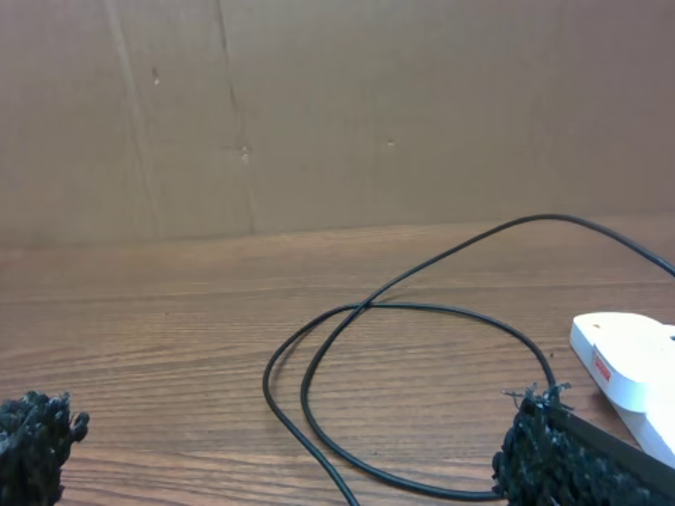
[request] Determine the additional camera distance of the brown cardboard wall at (269,114) over point (467,377). Answer in cm. Round it. Tell me briefly.
[reply] About 22 cm further away.
[request] Which is closest to the camera between point (107,333) and the socket at (664,373)? Tell me briefly.
[reply] That's the socket at (664,373).
[request] Calculate the distance from point (107,333) to the brown cardboard wall at (269,114). Answer in cm. Round it. Tell me briefly.
[reply] Best guess: 33 cm.
[request] How far from the camera would you say point (466,440) is? Answer in cm. Round it. Tell me briefly.
[reply] About 31 cm.
[request] How much further from the lens than point (273,370) is point (571,257)? Answer in cm. Round it. Tell me briefly.
[reply] It's 13 cm deeper.
